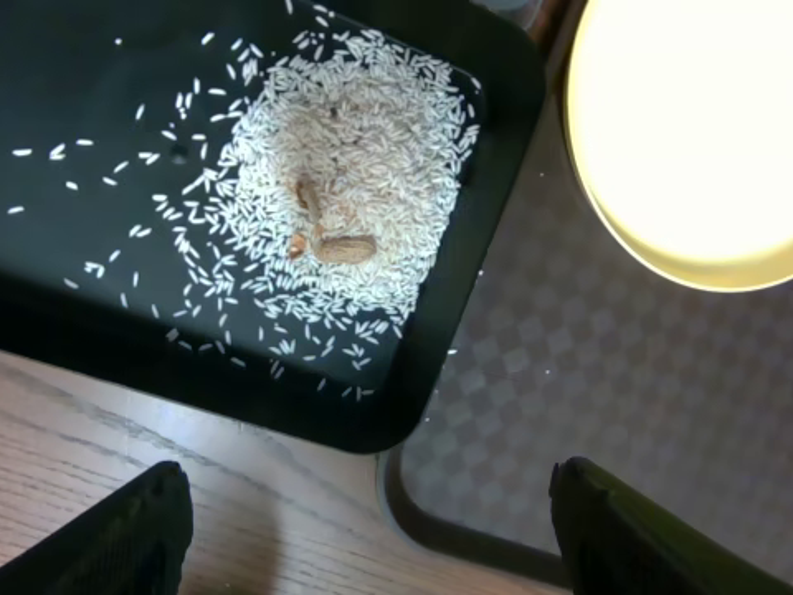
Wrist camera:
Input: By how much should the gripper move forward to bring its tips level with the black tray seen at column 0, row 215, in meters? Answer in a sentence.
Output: To be level with the black tray seen at column 0, row 215, the gripper must still advance 0.149 meters.
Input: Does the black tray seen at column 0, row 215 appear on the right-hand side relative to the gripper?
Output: No
